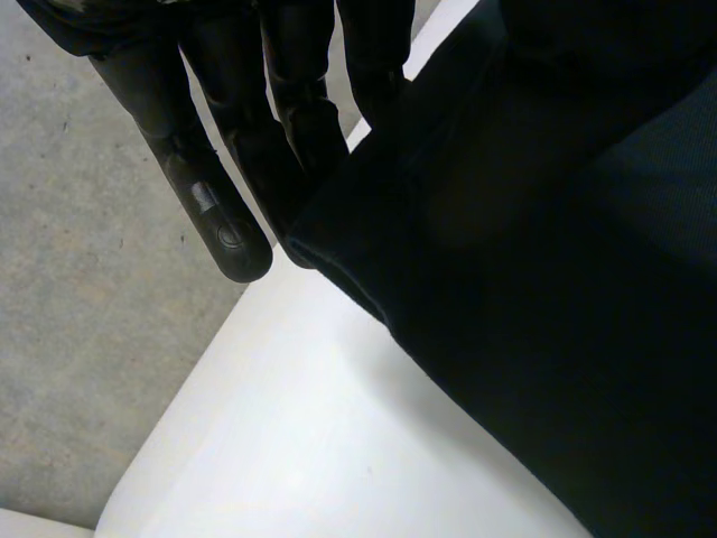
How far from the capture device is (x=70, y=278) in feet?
1.605

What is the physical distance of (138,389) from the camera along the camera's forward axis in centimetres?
54.1

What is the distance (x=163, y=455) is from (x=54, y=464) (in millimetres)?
144

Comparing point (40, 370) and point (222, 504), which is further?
point (40, 370)

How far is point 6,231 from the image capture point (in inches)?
18.00

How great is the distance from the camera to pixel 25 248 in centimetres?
46.7

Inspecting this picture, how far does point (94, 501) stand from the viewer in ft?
1.769

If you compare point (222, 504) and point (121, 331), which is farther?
point (121, 331)

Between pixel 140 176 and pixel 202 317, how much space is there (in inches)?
7.26

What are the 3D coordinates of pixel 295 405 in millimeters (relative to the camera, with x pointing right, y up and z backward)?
(-52, -107, -354)

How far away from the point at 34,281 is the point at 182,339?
0.556 ft

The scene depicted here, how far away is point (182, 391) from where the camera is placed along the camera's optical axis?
0.550 metres

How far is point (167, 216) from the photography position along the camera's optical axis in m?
0.521

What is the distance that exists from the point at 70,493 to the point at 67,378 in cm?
14.7

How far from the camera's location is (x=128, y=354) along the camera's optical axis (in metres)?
0.529

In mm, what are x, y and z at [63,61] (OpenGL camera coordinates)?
(-307, 219, -452)

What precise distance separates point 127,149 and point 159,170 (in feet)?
0.129

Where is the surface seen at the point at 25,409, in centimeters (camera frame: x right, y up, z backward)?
(-37.9, -15.5, -49.3)

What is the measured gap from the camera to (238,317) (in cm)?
54.3

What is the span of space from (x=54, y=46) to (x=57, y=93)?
0.150ft
